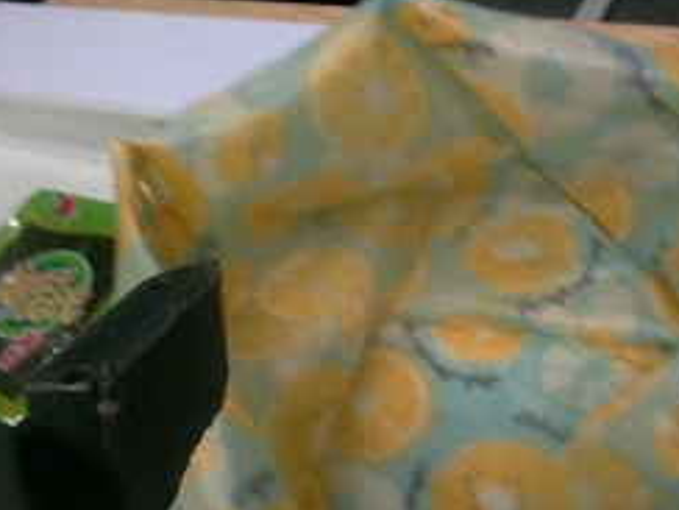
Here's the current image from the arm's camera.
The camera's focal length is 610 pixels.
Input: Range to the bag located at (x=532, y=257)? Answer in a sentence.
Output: It's 246 millimetres away.
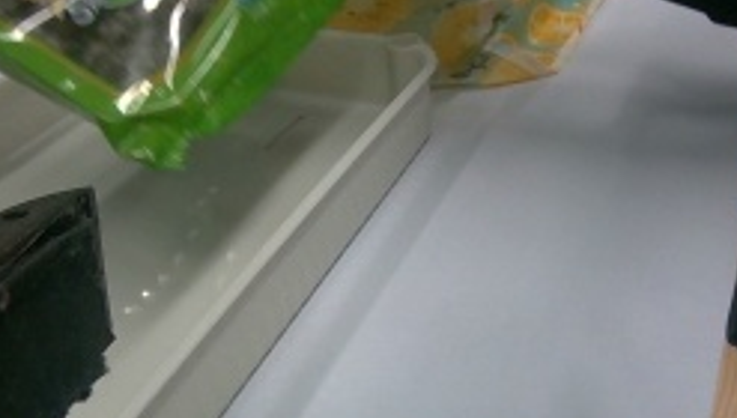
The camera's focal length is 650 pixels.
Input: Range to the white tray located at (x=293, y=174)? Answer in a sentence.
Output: It's 292 millimetres away.
